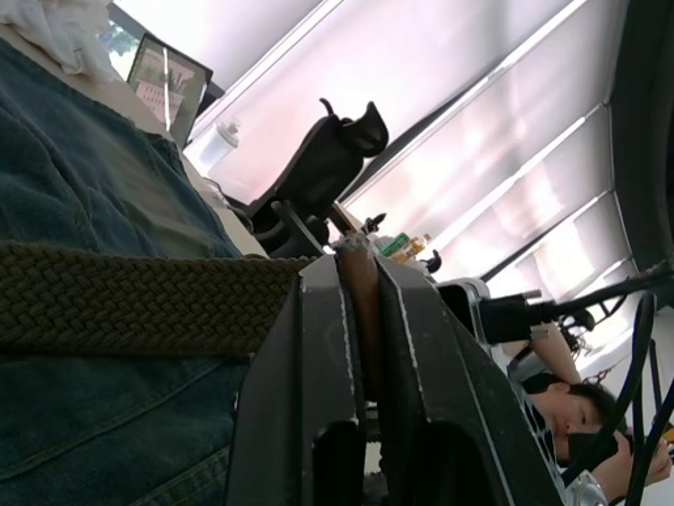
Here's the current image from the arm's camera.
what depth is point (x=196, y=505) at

The camera is 22.3 centimeters from point (x=196, y=505).

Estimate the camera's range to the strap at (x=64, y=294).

I'd say 18.9 centimeters.

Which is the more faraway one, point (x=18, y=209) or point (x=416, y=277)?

point (x=18, y=209)

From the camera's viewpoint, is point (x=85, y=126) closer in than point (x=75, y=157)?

No

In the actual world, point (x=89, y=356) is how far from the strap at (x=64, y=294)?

Roughly 4.4 centimeters in a straight line.

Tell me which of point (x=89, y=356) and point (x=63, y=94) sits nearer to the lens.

That would be point (x=89, y=356).

